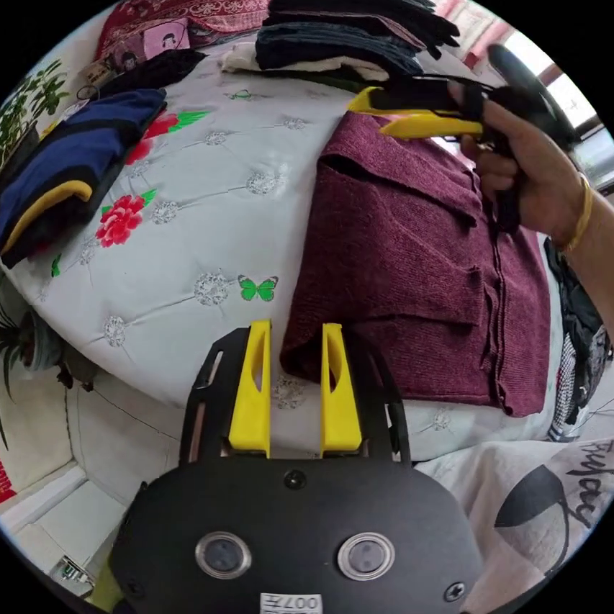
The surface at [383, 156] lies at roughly 23.6 centimeters from the camera.
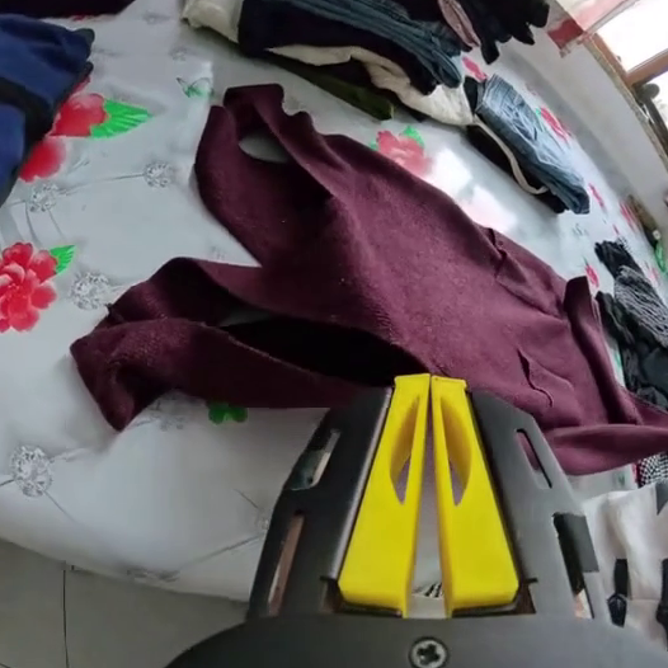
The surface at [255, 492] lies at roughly 27.5 centimeters from the camera.
